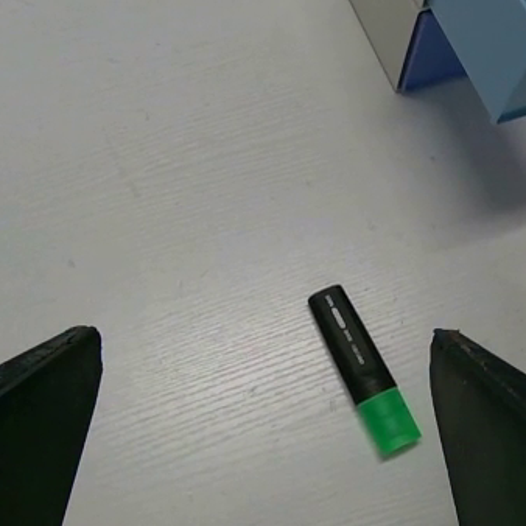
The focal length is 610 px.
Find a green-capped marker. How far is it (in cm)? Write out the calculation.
Pixel: (383, 411)
Edges: (323, 291), (402, 448)
Apparent size = √((402 − 323)² + (448 − 291)²) = 176 px
Real size ≈ 10.4 cm
Depth = focal length × real size / apparent size = 610 × 10.4 / 176 = 36.0 cm
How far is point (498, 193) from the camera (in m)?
0.42
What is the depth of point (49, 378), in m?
0.12
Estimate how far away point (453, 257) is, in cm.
40.5
